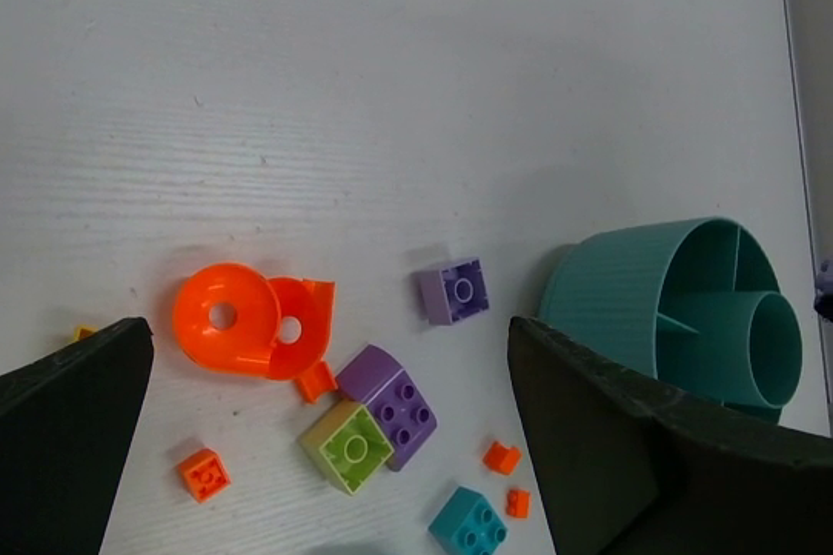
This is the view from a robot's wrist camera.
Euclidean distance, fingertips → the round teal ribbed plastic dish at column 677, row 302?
approx. 290 millimeters

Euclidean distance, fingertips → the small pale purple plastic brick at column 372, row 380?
approx. 160 millimeters

